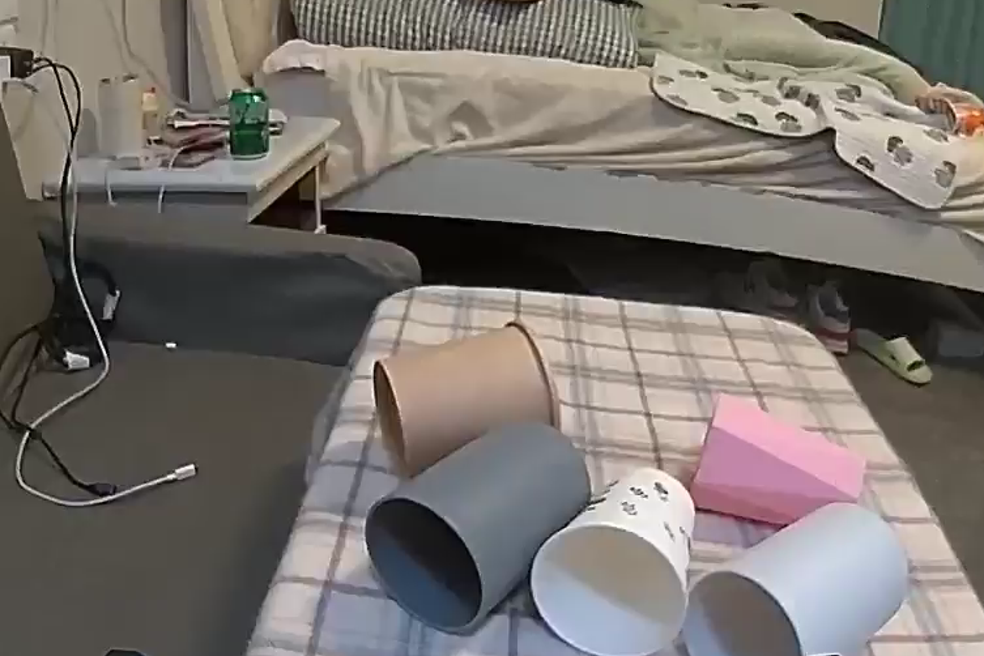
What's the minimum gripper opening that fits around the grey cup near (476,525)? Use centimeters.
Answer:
6.4 centimeters
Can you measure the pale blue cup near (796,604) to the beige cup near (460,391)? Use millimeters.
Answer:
That's roughly 211 millimeters.
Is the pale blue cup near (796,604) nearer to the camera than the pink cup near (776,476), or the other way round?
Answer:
The pale blue cup sits closer.
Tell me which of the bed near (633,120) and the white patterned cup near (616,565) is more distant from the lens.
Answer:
The bed is deeper.
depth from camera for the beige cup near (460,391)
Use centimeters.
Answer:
About 43.3 centimeters.
